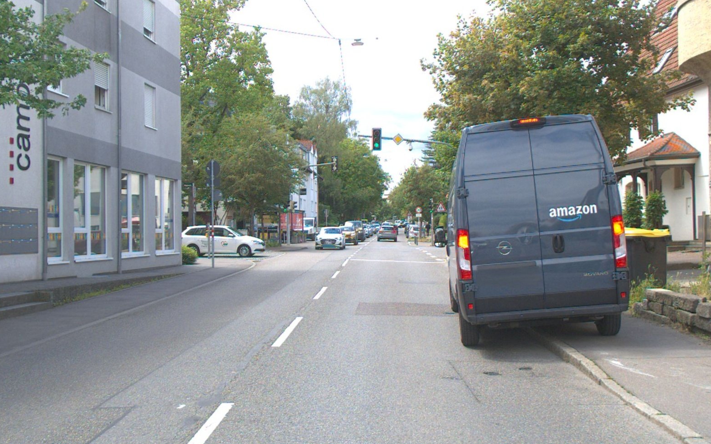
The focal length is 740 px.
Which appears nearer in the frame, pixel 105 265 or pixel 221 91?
pixel 105 265

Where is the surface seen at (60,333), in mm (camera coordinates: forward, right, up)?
(11343, -4597, -1657)

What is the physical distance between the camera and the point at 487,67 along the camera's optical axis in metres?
20.3

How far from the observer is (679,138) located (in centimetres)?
2854

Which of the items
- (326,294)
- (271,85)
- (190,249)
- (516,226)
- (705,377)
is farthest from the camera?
(271,85)

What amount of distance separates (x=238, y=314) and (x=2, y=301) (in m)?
4.22

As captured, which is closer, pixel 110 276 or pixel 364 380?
pixel 364 380

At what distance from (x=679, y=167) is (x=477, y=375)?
2372 cm

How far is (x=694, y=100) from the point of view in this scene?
19513mm

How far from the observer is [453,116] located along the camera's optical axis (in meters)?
20.8

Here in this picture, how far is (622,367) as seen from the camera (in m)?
7.73

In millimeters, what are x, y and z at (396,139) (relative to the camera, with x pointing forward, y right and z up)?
(36371, 2030, 3870)

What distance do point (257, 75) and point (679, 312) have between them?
44976mm

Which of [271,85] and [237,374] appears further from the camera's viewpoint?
[271,85]

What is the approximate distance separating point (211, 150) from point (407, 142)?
61.9 ft

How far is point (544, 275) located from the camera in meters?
8.83

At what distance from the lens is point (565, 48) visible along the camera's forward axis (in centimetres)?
1898

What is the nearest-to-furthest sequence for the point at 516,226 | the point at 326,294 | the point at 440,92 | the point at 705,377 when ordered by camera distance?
the point at 705,377 → the point at 516,226 → the point at 326,294 → the point at 440,92

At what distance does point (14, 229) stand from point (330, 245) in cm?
3082

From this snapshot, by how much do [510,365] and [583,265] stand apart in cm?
144

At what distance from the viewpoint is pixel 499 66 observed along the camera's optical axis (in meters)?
19.0

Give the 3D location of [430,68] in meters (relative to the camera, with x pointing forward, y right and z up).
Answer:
(20.64, 2.08, 4.08)

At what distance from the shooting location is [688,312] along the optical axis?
9.59 metres
